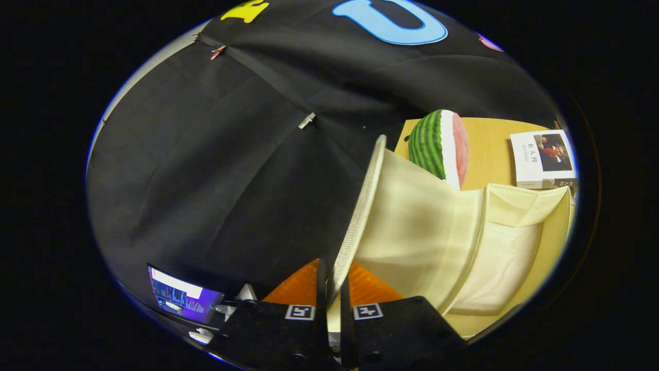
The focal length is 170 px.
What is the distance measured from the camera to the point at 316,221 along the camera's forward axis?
0.857 metres

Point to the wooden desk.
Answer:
[489,154]

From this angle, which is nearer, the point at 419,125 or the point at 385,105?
the point at 419,125

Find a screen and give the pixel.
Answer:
[182, 301]

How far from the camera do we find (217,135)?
543 mm

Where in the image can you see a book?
(543,160)

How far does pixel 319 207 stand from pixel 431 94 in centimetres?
79.6

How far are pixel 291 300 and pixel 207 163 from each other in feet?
2.266

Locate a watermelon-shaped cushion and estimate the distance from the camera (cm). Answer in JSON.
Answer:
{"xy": [439, 146], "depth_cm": 31.8}

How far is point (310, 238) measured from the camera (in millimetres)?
836

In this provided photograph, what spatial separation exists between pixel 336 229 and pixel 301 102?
31.91 inches

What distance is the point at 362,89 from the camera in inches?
23.03

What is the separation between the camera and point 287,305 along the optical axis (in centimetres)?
6.7

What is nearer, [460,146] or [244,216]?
[460,146]

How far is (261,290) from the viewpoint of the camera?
660mm

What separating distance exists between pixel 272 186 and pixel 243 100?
498mm

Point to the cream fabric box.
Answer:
(558, 242)

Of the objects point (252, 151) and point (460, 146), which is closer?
point (460, 146)

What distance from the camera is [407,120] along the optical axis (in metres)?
0.634

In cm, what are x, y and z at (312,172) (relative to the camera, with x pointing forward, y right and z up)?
(83.4, -11.0, 11.1)

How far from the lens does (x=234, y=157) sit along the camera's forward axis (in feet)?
1.972

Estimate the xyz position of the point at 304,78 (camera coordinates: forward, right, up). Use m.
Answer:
(0.611, -0.139, 0.614)
